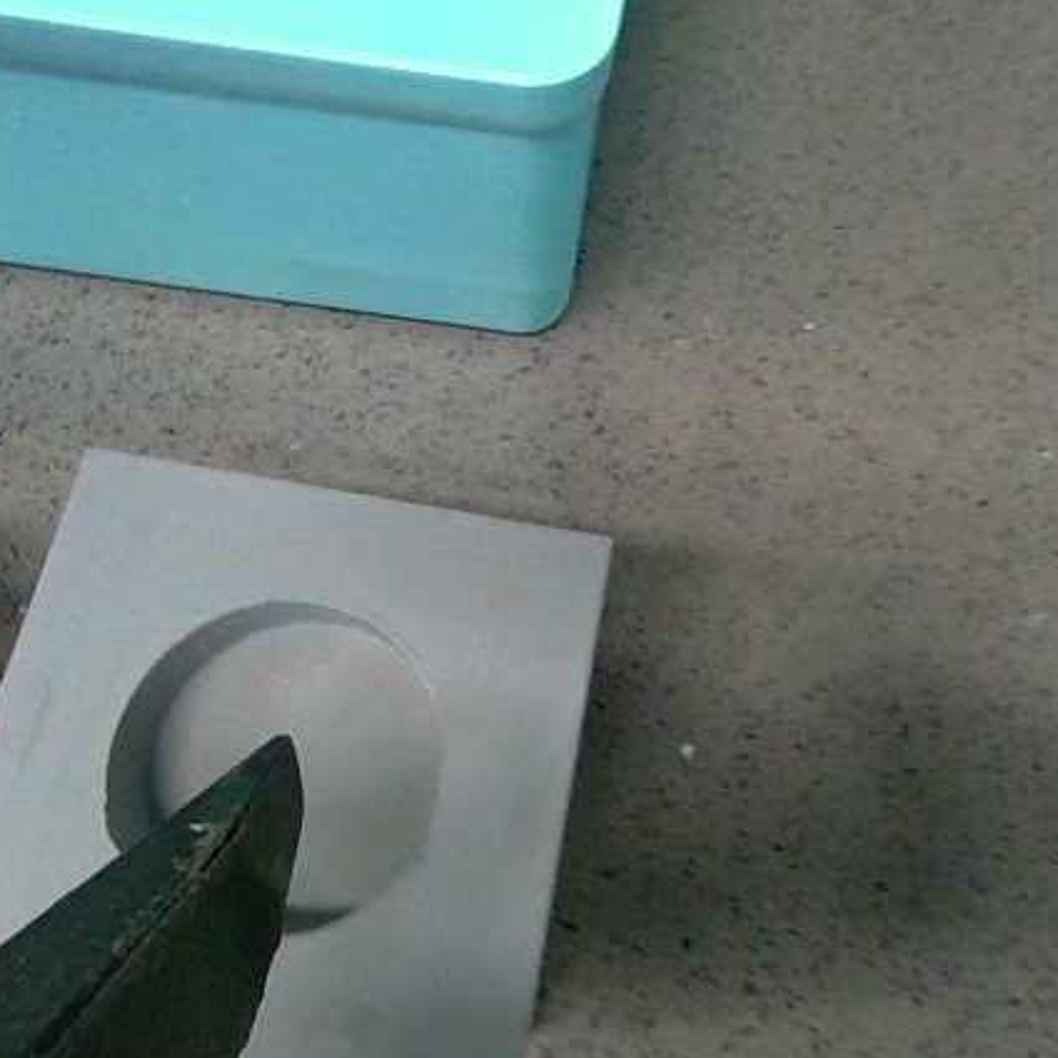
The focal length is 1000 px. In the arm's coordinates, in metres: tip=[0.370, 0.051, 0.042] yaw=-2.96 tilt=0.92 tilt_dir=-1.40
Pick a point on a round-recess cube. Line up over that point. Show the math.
Round-recess cube: at (365, 754)
Going straight down, the gripper lands at: (632, 866)
Error right in the picture ≈ -0.046 m
Error up in the picture ≈ 0.010 m
Picture right, in the arm's axes = (cos(yaw), sin(yaw)) = (cos(-2.96), sin(-2.96)) = (-0.984, -0.181)
Picture up, in the arm's axes = (-sin(yaw), cos(yaw)) = (0.181, -0.984)
Move = error right × picture right + error up × picture up = -0.046 × (-0.984, -0.181) + 0.010 × (0.181, -0.984) = (0.047, -0.002) m
Target = tip + move = (0.370, 0.051) + (0.047, -0.002) = (0.417, 0.049) m
Length of the move = √(0.047² + (-0.002)²) = 0.047 m
Lined up already (within 0.02 m)? 0.047 ≥ 0.02, so no
